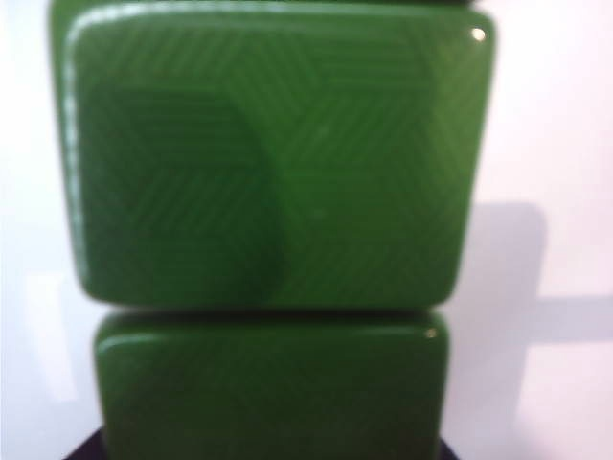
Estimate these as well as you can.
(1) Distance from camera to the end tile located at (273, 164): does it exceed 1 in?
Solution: yes
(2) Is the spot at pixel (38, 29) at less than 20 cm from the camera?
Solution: yes
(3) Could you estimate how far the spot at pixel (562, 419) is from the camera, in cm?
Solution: 11.5 cm
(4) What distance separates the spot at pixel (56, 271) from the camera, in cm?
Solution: 9.5 cm
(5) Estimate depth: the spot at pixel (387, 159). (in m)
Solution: 0.046 m
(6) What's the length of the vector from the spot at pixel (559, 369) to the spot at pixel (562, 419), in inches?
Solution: 0.6 in
